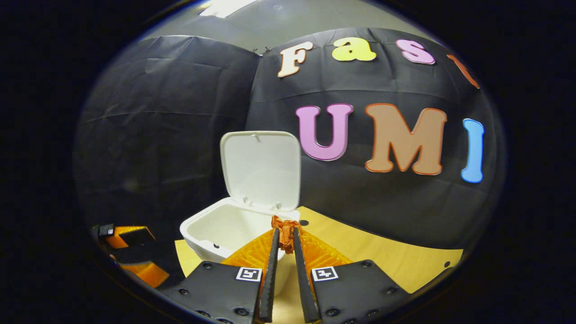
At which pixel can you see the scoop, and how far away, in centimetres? not in the image
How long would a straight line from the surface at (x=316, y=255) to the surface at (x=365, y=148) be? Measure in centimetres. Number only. 60.9
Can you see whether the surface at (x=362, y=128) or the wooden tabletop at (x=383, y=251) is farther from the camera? surface at (x=362, y=128)
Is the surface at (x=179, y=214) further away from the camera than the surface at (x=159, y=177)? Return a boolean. true
